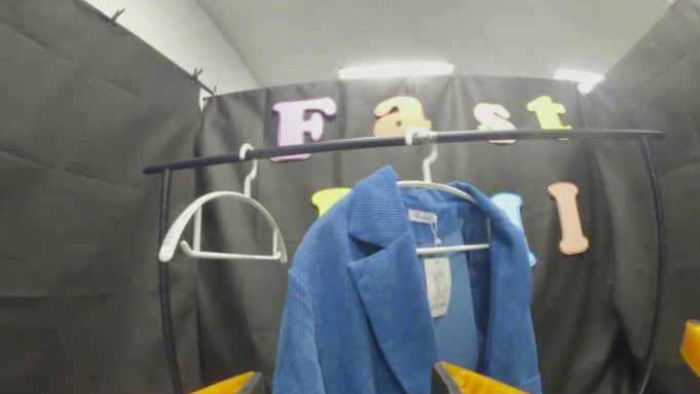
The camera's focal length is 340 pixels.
**Question:** what depth is the blue corduroy jacket at 389,347 at
In inches, please. No need to be exact. Reply in plain English.
**Answer:** Somewhere near 12 in.

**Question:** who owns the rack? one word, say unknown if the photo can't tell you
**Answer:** Unknown

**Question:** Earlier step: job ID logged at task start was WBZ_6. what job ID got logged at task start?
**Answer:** WBZ_6

**Question:** How far from the camera would you say the black rail at 399,140 is? In inches, please. No need to be exact. Reply in plain English.
**Answer:** 19 in.

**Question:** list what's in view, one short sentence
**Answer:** A blue corduroy jacket with a tag, white hangers, a black rack, colorful letters, dark curtains, ceiling lights and orange gripper parts.

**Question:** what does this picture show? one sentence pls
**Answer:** A blue jacket hangs on a black clothes rack beside an empty white hanger, with colorful letters on the dark fabric behind and orange gripper tips at the bottom.

